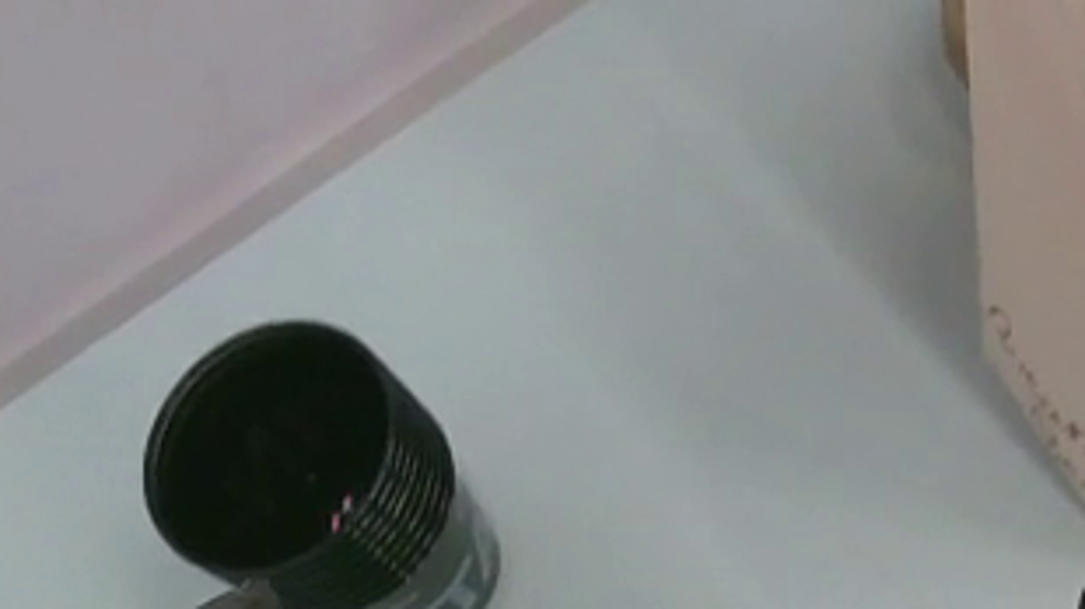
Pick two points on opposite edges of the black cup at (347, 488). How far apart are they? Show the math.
Physical span: about 13.9 cm
Opposite edges: (168, 395), (498, 566)
Span in the image = sqrt((498 - 168)^2 + (566 - 395)^2) = 372 px
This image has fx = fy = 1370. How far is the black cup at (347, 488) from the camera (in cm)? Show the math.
Distance = focal length * physical span / span in the image = 1370 * 13.9 / 372 = 51.2 cm
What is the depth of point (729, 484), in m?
0.550
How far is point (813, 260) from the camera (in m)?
0.583
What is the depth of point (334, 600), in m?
0.452
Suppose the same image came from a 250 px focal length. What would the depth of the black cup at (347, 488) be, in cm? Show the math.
Distance = focal length * physical span / span in the image = 250 * 13.9 / 372 = 9.3 cm
